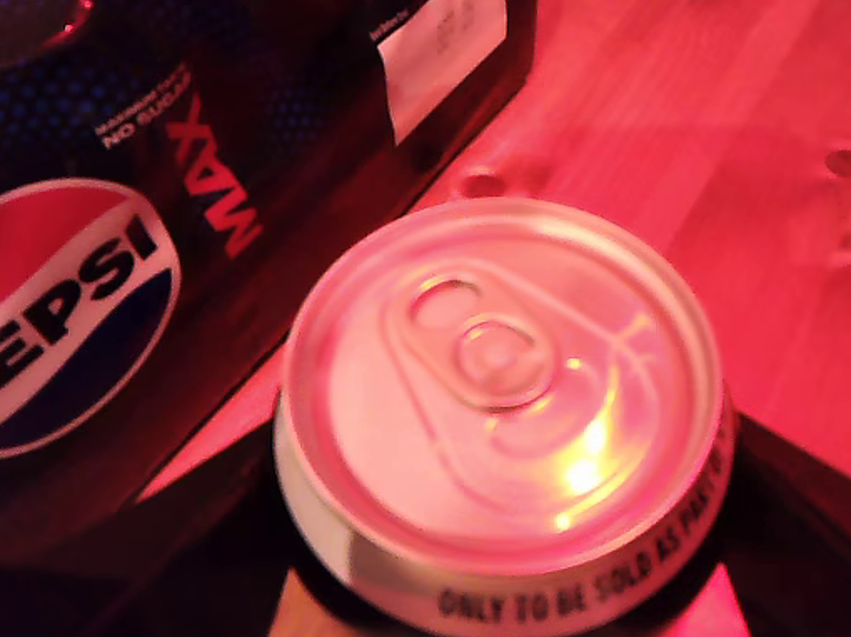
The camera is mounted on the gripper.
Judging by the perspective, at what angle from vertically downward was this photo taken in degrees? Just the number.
30
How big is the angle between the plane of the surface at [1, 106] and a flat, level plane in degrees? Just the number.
68
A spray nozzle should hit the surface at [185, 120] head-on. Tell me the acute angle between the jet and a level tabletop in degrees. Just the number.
5
